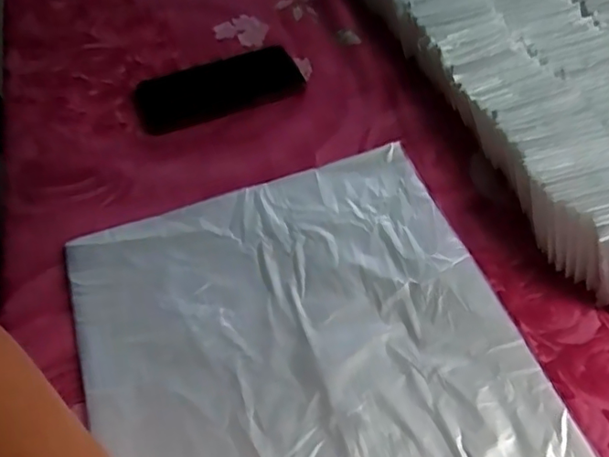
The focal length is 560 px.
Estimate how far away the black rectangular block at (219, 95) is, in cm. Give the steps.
Edges: (137, 113), (298, 67)
Physical span ≈ 17.3 cm
Span in pixels = √((298 − 137)² + (113 − 67)²) = 167 px
Distance from the camera = focal length × physical span ÷ span in pixels = 560 × 17.3 ÷ 167 = 58.0 cm
